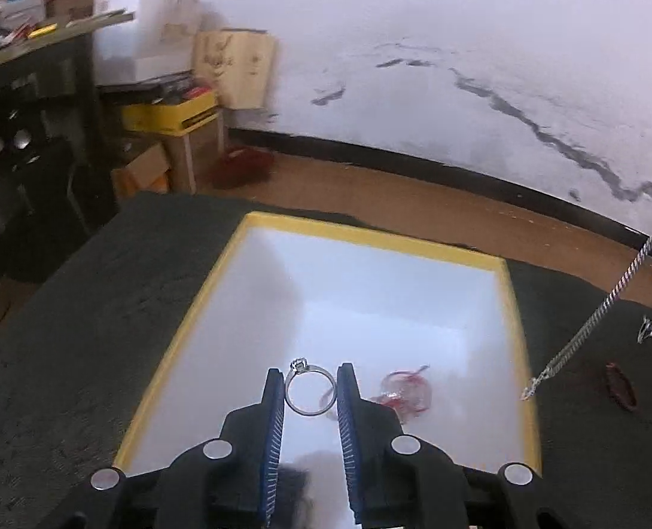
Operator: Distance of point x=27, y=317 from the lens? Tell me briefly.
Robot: Point x=27, y=317 is at a depth of 328 millimetres.
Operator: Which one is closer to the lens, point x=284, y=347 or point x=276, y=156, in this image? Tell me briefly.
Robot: Of point x=276, y=156 and point x=284, y=347, the one nearer the lens is point x=284, y=347.
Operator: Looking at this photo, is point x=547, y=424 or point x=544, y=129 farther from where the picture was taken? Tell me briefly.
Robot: Of the two, point x=547, y=424 and point x=544, y=129, the farther is point x=544, y=129.
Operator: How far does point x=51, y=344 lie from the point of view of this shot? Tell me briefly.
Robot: The distance from the camera to point x=51, y=344 is 308 millimetres.
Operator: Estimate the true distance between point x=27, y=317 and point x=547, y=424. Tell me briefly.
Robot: Measured in 3D, the distance from point x=27, y=317 to point x=547, y=424 is 594 millimetres.
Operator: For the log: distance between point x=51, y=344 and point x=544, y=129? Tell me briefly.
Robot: The estimated distance from point x=544, y=129 to point x=51, y=344 is 1735 millimetres.
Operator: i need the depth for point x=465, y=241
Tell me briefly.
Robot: From the lens, point x=465, y=241 is about 1298 millimetres away.
